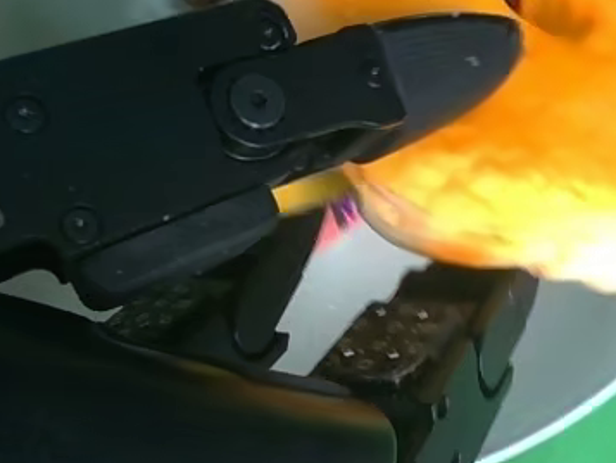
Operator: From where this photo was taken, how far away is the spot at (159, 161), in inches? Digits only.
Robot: 3.0
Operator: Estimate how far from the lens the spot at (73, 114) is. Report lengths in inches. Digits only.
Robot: 2.9
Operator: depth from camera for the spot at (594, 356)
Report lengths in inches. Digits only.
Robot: 7.4
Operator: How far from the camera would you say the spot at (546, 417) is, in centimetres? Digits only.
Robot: 18.6
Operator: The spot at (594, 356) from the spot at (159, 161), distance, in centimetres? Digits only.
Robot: 15.6
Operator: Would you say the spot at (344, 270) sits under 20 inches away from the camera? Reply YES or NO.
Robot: YES
